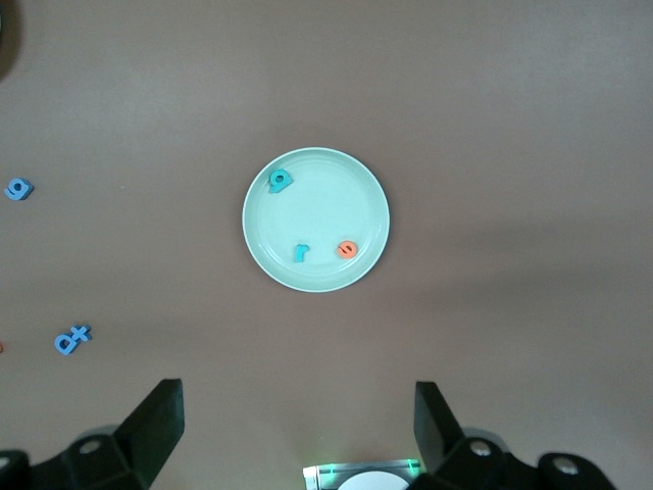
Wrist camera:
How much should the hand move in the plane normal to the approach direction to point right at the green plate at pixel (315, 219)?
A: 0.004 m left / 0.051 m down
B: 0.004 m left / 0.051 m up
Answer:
B: 0.004 m left / 0.051 m up
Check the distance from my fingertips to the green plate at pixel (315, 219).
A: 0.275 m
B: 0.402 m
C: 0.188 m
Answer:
B: 0.402 m
